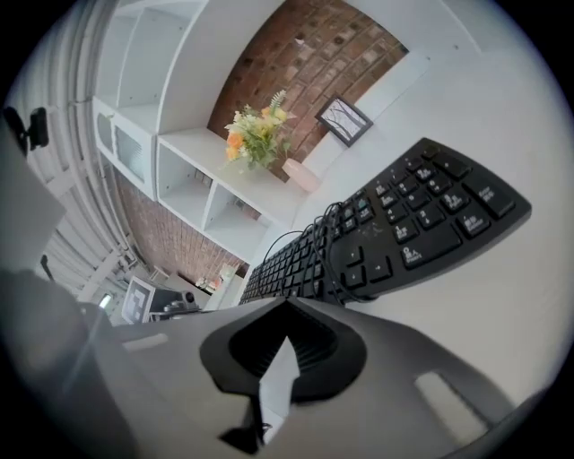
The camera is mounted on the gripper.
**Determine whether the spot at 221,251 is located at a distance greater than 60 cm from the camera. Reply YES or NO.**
YES.

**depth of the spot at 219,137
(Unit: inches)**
17.0 in.

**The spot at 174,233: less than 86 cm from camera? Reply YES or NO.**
NO.

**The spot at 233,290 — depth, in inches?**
36.5 in.

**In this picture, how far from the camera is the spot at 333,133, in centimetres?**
36.3 cm.

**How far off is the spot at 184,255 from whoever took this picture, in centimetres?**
135.8 cm.

